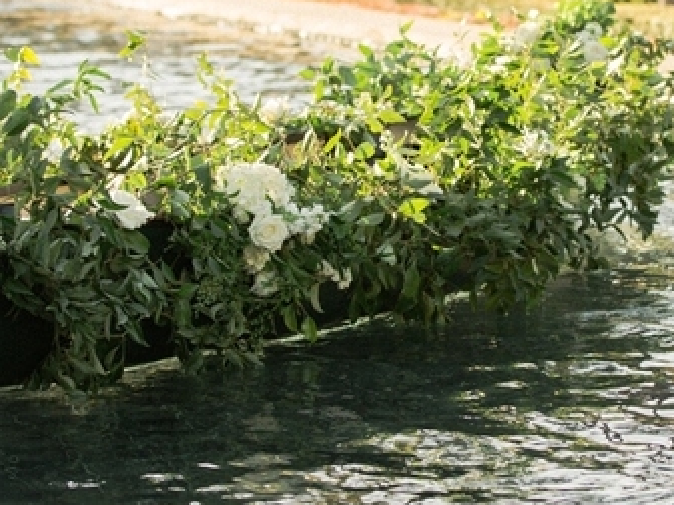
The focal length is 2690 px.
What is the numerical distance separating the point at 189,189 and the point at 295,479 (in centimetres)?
150

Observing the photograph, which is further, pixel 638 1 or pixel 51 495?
pixel 638 1

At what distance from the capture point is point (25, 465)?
7448mm

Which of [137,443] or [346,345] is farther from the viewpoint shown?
[346,345]

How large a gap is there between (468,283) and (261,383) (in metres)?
1.34

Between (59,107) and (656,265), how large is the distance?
312 cm

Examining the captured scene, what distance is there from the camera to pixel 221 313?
8.43 meters

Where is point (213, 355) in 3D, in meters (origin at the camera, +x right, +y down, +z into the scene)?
(-0.40, 0.34, 8.84)

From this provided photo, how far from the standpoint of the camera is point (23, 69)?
850 cm

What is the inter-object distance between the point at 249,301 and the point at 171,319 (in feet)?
1.13

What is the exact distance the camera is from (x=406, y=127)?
32.1 ft

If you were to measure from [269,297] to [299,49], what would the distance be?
1338 centimetres

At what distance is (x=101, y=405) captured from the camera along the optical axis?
822 centimetres

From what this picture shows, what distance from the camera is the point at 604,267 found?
34.6 feet

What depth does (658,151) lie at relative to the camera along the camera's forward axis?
10.5m

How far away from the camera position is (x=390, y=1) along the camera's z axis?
79.4ft

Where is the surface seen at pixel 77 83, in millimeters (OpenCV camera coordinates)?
(-802, -524, 8326)

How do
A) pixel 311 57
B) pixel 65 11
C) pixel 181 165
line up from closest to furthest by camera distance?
pixel 181 165 → pixel 311 57 → pixel 65 11

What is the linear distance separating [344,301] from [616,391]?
52.4 inches

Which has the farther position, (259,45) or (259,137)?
(259,45)

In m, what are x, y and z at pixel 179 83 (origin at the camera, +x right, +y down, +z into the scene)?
(-1.08, -1.16, 18.40)

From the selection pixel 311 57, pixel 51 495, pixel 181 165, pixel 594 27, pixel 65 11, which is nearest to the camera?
pixel 51 495

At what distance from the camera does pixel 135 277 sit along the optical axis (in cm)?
815
